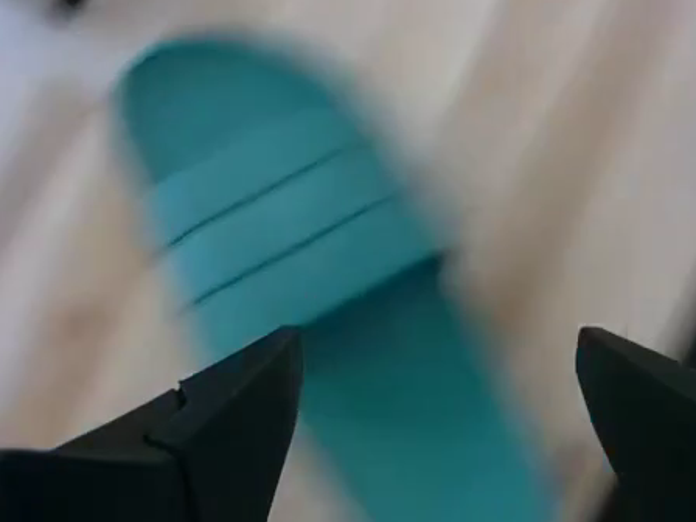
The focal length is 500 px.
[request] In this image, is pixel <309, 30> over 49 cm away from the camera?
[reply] no
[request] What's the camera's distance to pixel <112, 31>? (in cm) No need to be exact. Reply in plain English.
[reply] Roughly 24 cm from the viewpoint.
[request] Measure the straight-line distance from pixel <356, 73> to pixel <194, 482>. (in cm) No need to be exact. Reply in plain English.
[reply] About 20 cm.
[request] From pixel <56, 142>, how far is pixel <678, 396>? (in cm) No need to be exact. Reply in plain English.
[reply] Best guess: 26 cm.
